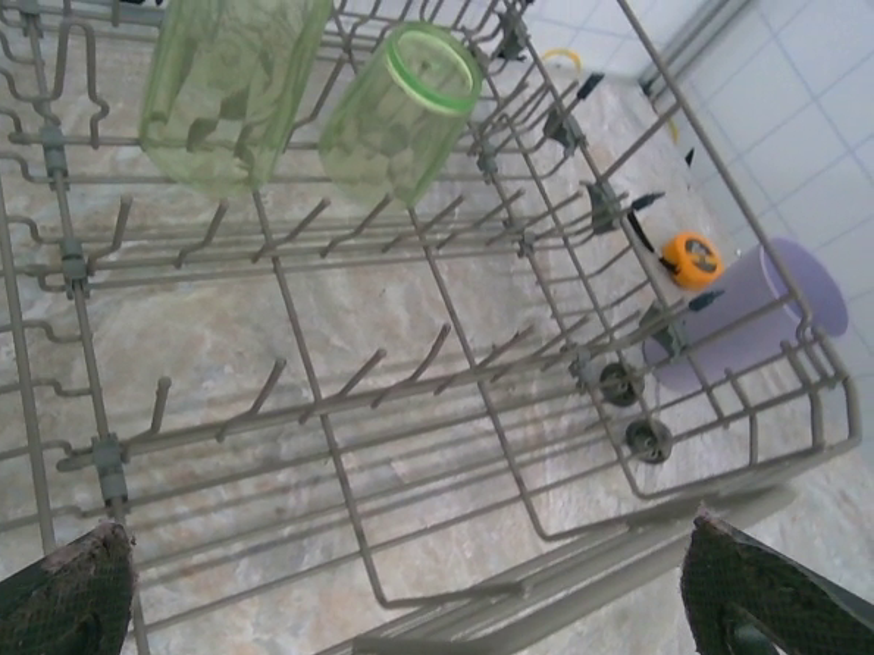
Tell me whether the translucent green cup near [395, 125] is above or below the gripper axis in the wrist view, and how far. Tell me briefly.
Jog 3.8cm up.
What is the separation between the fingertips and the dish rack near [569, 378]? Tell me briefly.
37.7cm.
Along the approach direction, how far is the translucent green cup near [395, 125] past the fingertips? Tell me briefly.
Still 28.7cm.
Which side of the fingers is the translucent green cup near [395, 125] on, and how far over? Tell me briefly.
Best guess: 0.6cm left.
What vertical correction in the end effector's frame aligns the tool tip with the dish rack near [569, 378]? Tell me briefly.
Go 15.0cm down.
